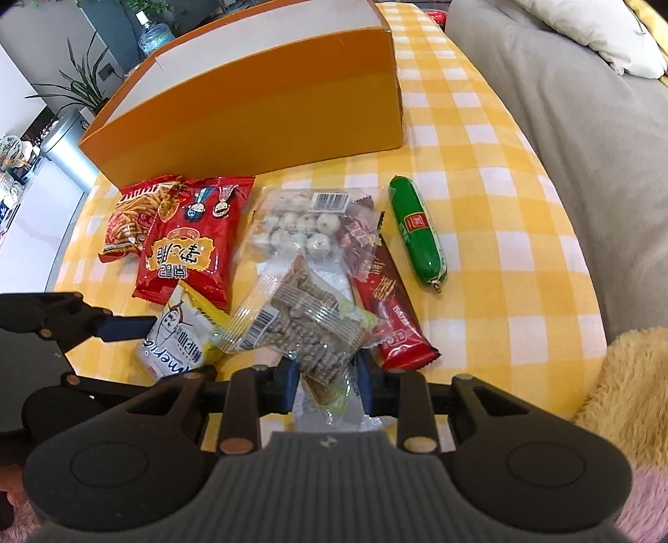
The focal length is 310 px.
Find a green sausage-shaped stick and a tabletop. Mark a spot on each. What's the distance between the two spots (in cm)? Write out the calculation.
Green sausage-shaped stick: pixel (418, 234), depth ≈ 19.1 cm
Tabletop: pixel (493, 234), depth ≈ 19.8 cm
Difference in the image plane ≈ 6.0 cm
Depth difference = 19.8 - 19.1 = 0.7 cm
Total distance = √(difference in the image plane² + depth difference²) = √(6.0² + 0.7²) = 6.0 cm
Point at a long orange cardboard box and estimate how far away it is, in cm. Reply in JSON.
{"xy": [267, 109], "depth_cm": 21.2}
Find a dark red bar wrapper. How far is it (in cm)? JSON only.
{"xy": [393, 309], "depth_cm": 17.7}
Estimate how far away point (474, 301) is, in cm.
18.3
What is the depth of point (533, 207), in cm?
20.0
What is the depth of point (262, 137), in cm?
23.7
